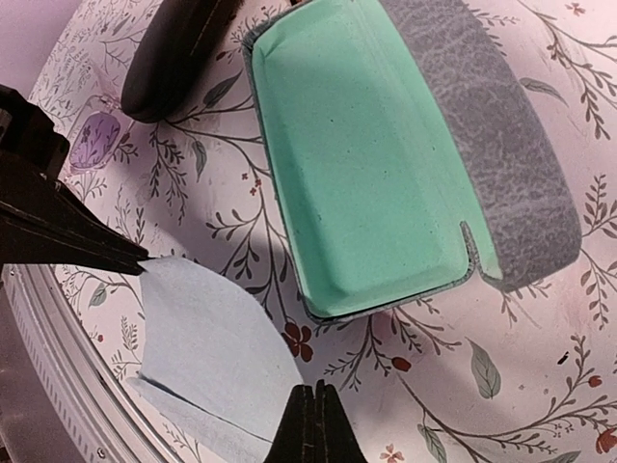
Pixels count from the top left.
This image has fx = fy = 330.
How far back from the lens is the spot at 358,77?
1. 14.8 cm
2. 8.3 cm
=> 1
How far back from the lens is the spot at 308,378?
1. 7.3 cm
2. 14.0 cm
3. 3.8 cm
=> 2
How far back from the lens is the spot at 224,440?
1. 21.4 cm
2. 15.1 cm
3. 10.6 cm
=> 2
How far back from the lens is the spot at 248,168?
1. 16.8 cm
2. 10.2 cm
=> 1
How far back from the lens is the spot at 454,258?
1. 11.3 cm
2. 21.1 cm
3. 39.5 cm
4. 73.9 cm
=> 1
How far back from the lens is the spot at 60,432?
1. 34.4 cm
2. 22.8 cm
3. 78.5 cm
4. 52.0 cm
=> 2
